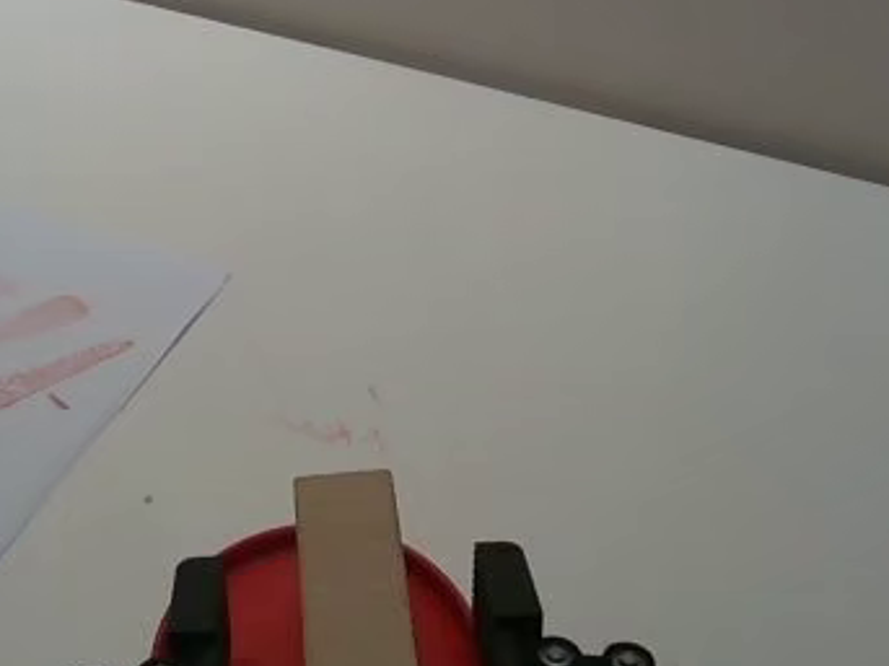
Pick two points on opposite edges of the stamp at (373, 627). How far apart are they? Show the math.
True span: about 1.8 cm
Opposite edges: (303, 634), (414, 624)
Apparent span = sqrt((414 - 303)^2 + (634 - 624)^2) = 111 px
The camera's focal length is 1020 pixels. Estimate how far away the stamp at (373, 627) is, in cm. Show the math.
Depth = focal length * true span / apparent span = 1020 * 1.8 / 111 = 16.5 cm
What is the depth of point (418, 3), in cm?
38.0
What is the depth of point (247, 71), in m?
0.39
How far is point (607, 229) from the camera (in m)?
0.32
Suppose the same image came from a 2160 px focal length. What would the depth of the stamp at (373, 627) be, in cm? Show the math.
Depth = focal length * true span / apparent span = 2160 * 1.8 / 111 = 35.0 cm
